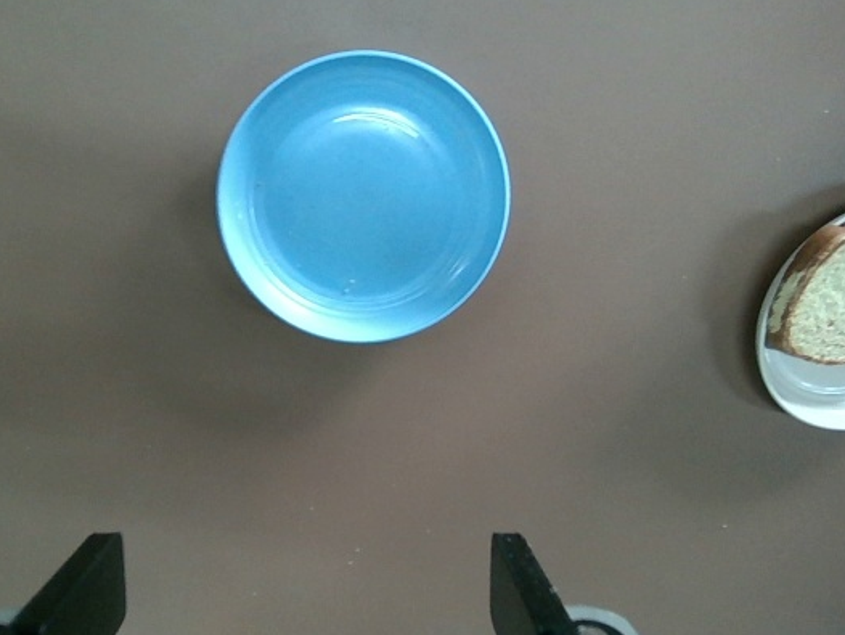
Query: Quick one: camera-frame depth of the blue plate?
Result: 440 millimeters
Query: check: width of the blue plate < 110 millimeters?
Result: No
